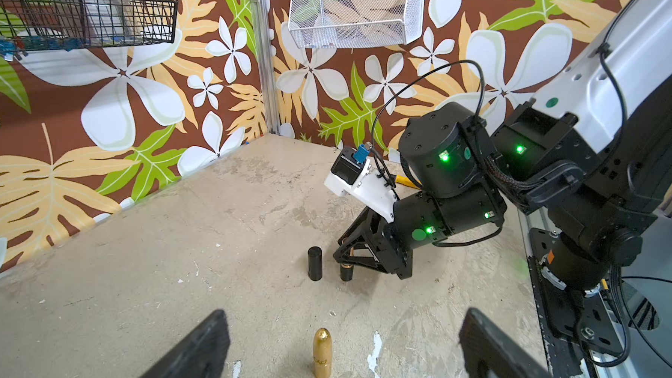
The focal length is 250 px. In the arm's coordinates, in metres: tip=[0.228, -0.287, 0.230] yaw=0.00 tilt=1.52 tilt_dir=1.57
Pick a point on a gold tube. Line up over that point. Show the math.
Gold tube: pixel (323, 354)
Where the gripper would land: below the image
Gap right in the image: about -0.022 m
Gap up in the image: about 0.077 m
Image right, in the arm's axes = (cos(yaw), sin(yaw)) = (cos(0.00), sin(0.00)) = (1.000, 0.000)
Image up, in the arm's axes = (-sin(yaw), cos(yaw)) = (0.000, 1.000)
Move = gap right * image right + gap up * image up = -0.022 * (1.000, 0.000) + 0.077 * (0.000, 1.000) = (-0.022, 0.077) m
New position = tip + move = (0.228, -0.287) + (-0.022, 0.077) = (0.206, -0.210) m
Distance to move = sqrt((-0.022)^2 + 0.077^2) = 0.080 m
Lined up to begin with (within 0.02 m)? 0.080 >= 0.02, so no
